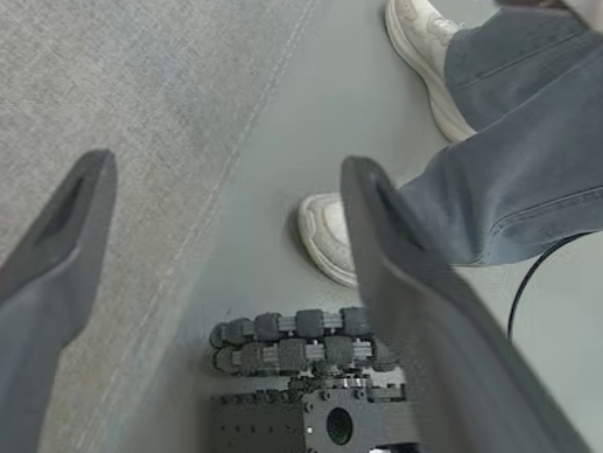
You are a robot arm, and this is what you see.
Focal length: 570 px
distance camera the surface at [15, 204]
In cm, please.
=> The depth is 15 cm.
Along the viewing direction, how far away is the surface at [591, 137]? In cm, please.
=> Around 58 cm.
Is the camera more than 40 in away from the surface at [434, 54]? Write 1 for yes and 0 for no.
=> 0
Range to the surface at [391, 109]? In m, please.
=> 0.82 m from the camera.
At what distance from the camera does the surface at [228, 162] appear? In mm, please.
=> 208 mm, roughly.
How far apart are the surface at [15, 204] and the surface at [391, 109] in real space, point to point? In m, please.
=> It comes to 0.72 m.
